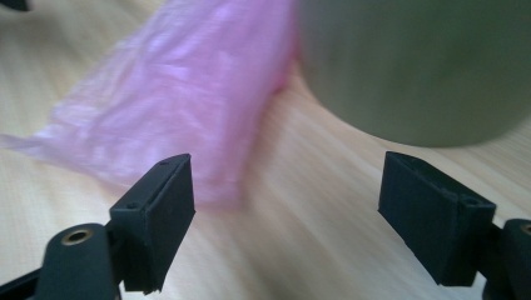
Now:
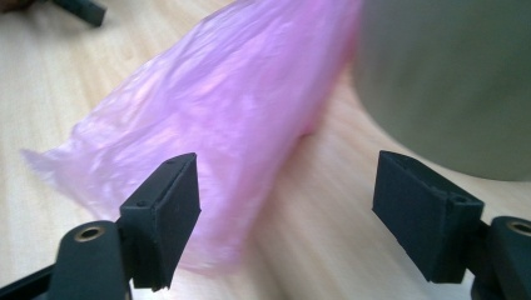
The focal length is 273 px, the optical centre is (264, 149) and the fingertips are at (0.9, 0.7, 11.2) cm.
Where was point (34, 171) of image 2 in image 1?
[14, 151]
